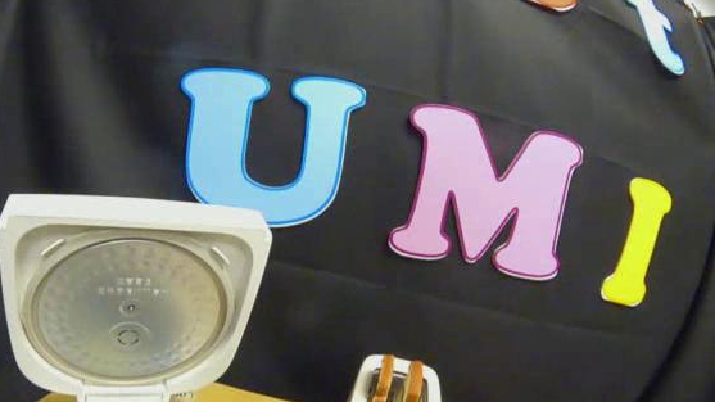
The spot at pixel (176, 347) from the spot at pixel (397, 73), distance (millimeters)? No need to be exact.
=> 604
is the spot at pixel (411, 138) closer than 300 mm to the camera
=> No
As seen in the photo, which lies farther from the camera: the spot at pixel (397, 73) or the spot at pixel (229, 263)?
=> spot at pixel (397, 73)
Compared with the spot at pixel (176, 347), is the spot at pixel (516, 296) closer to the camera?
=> No
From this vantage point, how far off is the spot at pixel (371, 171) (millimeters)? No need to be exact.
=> 691
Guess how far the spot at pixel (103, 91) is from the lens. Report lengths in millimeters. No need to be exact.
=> 657
